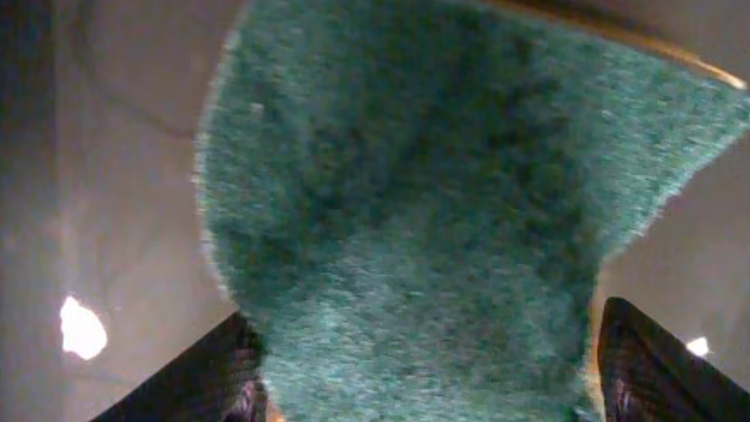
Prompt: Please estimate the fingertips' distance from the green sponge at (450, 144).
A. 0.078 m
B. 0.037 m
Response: B

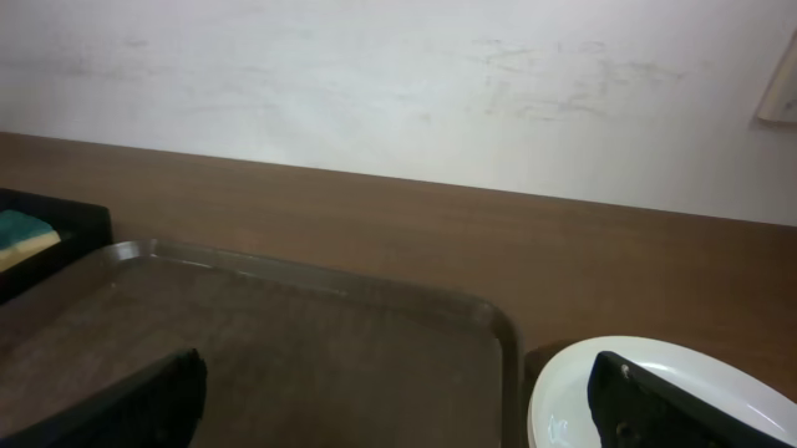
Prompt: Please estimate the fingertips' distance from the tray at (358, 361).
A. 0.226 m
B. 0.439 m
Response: A

